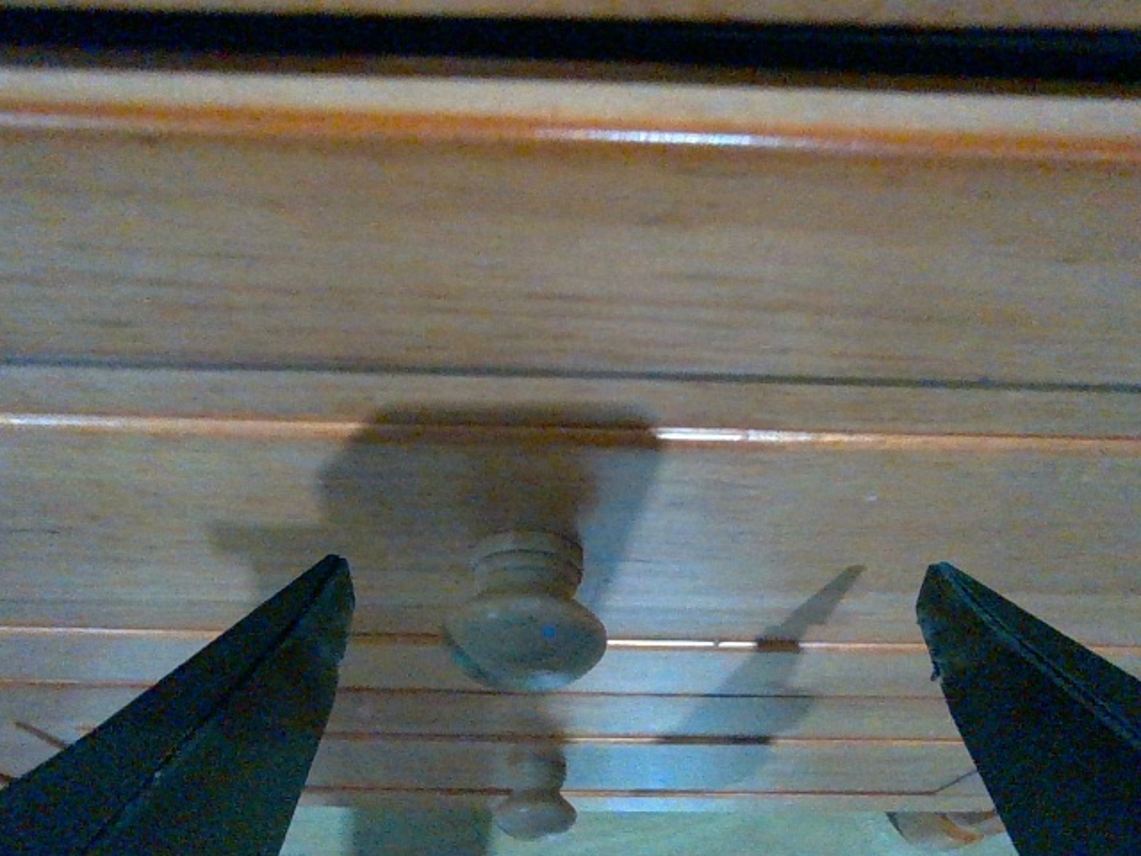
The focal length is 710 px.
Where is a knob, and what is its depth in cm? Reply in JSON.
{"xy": [525, 637], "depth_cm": 9.6}
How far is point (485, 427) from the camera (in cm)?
8.4
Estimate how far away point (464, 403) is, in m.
0.081
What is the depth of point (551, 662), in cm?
9.9
